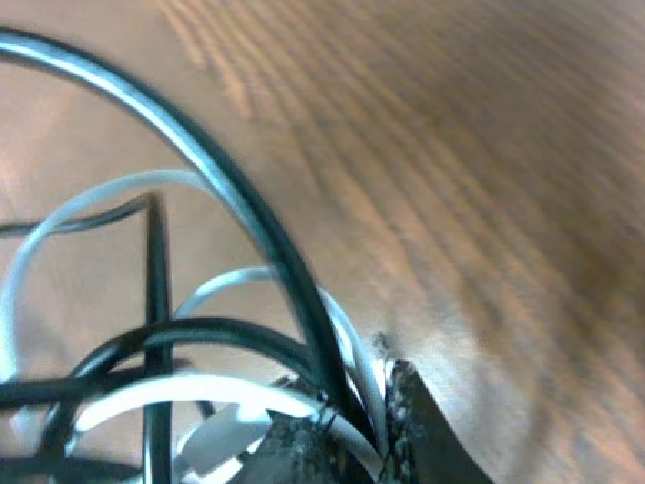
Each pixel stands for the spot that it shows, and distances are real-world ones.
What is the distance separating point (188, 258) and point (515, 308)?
188 millimetres

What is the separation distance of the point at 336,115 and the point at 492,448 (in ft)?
0.610

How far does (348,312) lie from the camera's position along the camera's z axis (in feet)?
0.761

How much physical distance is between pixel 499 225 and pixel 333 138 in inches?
4.10

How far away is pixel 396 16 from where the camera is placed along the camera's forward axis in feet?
0.859

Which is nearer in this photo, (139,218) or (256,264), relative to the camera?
(256,264)

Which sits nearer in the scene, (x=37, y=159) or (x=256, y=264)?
(x=256, y=264)

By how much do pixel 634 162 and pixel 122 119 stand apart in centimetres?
32.3

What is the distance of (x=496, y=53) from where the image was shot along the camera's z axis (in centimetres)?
23.0

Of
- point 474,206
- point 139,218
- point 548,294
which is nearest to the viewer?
point 548,294

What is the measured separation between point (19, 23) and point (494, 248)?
0.471 m

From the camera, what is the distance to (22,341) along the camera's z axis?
0.334m

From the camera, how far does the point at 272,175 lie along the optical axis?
27.3 centimetres

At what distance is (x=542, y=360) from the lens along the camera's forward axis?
0.188 m

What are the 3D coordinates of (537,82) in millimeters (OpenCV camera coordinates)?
(104, -77, 217)

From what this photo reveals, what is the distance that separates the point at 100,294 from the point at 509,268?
0.253 m

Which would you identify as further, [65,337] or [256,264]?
[65,337]

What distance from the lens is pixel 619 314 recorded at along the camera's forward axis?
180 millimetres

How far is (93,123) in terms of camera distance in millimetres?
358

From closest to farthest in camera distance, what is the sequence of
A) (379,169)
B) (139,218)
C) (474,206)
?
(474,206) < (379,169) < (139,218)

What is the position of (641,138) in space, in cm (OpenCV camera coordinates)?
(13.9, -4.5, 19.1)

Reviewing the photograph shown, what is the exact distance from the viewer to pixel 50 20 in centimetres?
42.0

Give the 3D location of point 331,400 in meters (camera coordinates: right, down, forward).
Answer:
(0.002, 0.027, 0.080)
